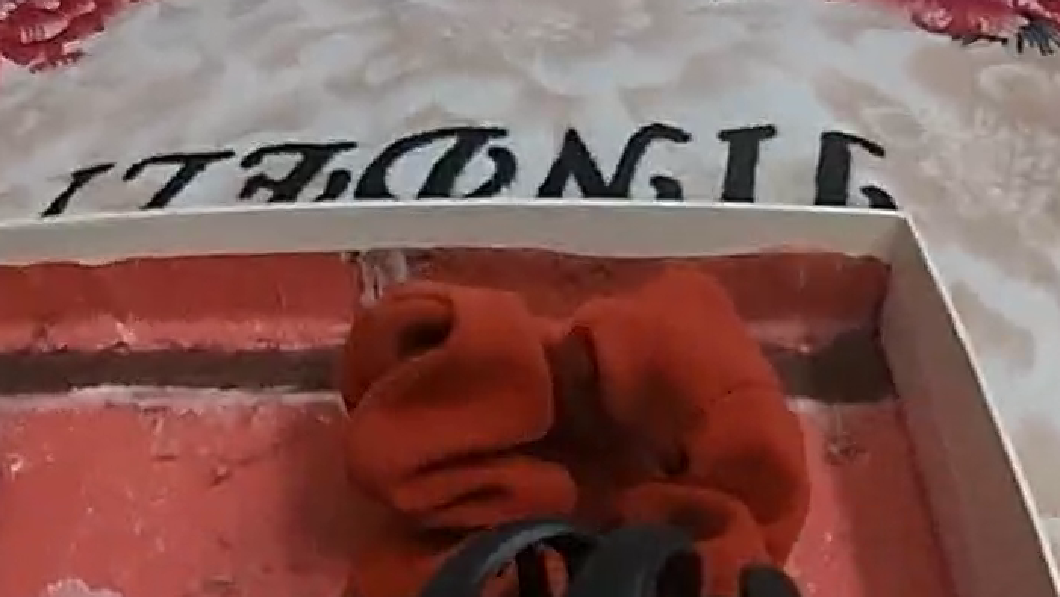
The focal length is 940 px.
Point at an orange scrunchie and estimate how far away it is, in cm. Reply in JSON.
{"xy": [576, 406], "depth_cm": 15.9}
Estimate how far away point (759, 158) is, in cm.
27.5
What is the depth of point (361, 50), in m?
0.342
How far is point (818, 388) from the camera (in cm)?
20.3
